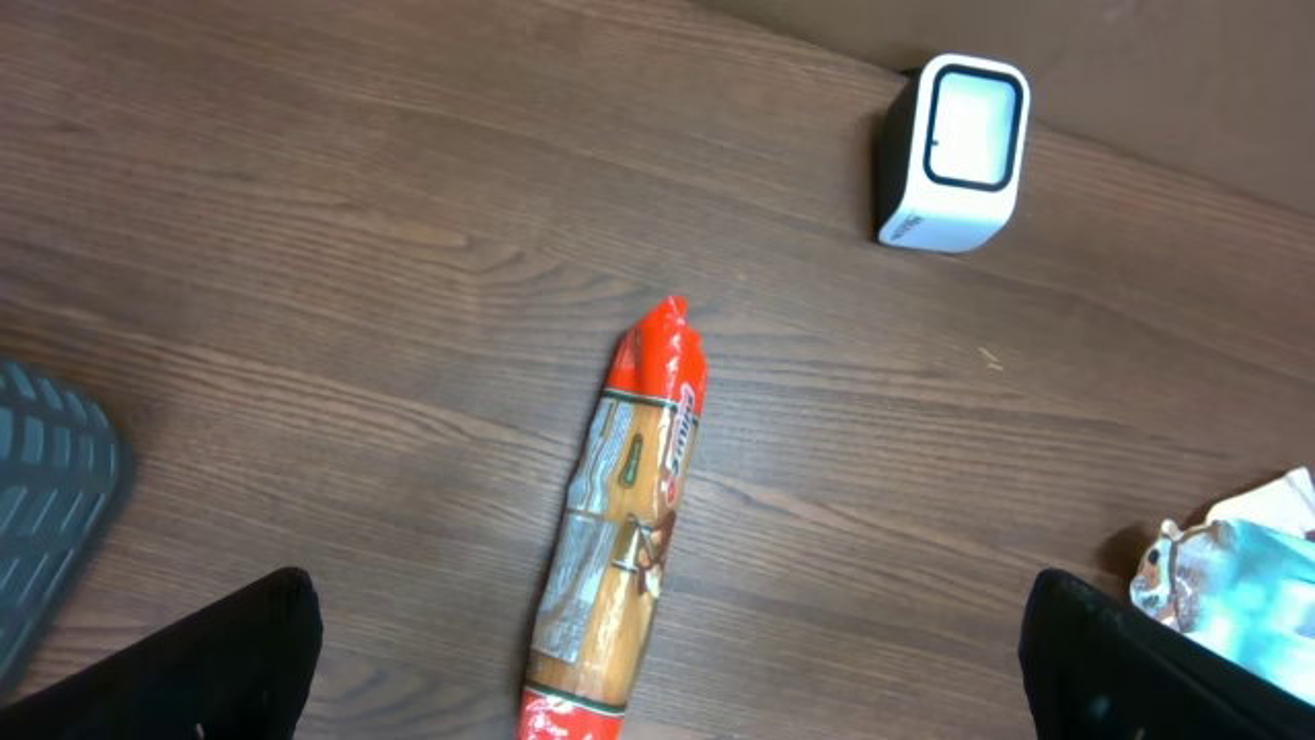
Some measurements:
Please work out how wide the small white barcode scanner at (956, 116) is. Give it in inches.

Maybe 4.0 inches.

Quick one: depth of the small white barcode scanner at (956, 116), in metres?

Looks like 0.474 metres.

